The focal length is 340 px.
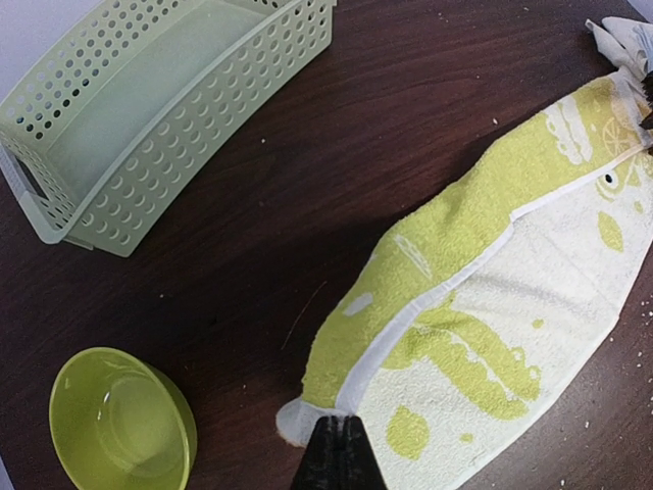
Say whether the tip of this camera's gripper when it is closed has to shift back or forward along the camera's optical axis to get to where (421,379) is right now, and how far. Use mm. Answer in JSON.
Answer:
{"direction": "forward", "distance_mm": 119}

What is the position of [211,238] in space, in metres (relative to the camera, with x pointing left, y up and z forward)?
(0.091, 0.013, 0.243)

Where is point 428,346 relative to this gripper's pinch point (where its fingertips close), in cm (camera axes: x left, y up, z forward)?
(-6.0, -0.7, 12.2)

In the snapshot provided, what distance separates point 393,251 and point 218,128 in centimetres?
15.8

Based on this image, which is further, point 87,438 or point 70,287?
point 70,287

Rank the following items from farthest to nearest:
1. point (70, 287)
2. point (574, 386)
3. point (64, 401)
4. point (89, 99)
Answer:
1. point (89, 99)
2. point (70, 287)
3. point (574, 386)
4. point (64, 401)

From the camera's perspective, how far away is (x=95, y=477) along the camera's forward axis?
162mm

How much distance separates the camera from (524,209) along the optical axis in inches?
9.17

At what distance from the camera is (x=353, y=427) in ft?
0.27

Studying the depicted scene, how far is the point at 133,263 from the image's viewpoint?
0.783 ft

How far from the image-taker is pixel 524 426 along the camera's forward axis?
202 millimetres

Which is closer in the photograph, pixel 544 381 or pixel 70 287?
pixel 544 381

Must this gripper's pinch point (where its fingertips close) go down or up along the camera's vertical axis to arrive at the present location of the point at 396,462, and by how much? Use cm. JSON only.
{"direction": "down", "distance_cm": 8.6}

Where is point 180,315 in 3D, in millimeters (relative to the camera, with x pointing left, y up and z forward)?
(112, -44, 229)

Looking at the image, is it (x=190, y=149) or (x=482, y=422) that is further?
(x=190, y=149)

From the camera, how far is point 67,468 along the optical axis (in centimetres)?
15.1

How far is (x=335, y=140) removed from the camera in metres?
0.26

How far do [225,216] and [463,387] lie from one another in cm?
20.9

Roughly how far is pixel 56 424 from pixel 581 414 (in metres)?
0.39

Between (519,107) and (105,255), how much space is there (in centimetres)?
38.9

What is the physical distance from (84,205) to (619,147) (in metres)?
0.45

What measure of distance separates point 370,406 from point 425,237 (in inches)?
4.55

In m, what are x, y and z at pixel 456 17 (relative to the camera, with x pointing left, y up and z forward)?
(-0.134, 0.263, 0.301)

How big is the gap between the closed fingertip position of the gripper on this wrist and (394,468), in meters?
0.14

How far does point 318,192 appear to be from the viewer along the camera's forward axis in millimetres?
250

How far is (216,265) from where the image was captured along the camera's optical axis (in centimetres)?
23.7

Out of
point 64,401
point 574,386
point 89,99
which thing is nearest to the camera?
point 64,401
